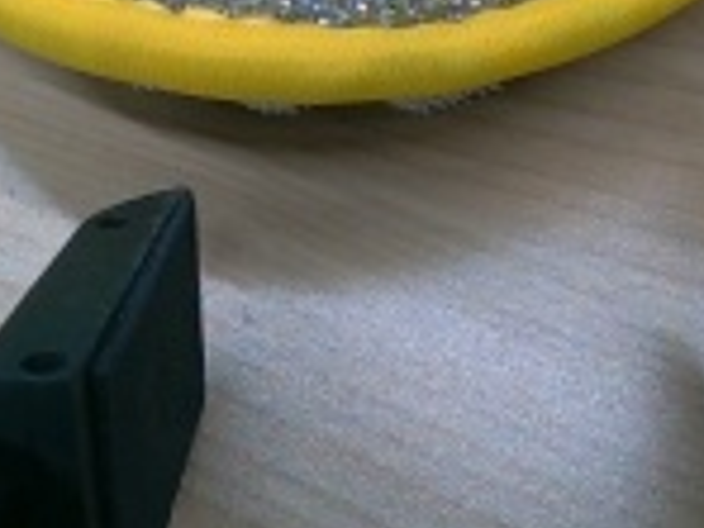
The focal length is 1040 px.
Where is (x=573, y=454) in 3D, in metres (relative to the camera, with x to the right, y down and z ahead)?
(0.023, 0.020, 0.106)

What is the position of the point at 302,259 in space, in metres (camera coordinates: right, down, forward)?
(-0.005, -0.001, 0.117)

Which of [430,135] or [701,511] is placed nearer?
[701,511]

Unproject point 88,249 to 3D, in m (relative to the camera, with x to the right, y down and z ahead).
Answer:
(-0.021, -0.001, 0.083)

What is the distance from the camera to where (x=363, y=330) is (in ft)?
0.371

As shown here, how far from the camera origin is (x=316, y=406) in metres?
0.109

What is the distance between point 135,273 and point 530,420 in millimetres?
48

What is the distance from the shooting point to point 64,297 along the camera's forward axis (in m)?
0.076

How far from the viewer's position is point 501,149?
0.406 ft

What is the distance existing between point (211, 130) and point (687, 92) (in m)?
0.059

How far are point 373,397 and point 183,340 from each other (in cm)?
2.7

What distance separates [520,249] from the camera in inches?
4.62

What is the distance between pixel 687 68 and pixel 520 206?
30 mm

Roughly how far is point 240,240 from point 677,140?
0.054 metres

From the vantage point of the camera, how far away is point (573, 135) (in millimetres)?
124

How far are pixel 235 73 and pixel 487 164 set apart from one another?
3.5cm

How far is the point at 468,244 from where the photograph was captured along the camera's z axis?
11.8cm

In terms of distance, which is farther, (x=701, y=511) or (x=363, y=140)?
(x=363, y=140)

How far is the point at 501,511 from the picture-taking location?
104 millimetres

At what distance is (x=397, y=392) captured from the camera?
110 mm
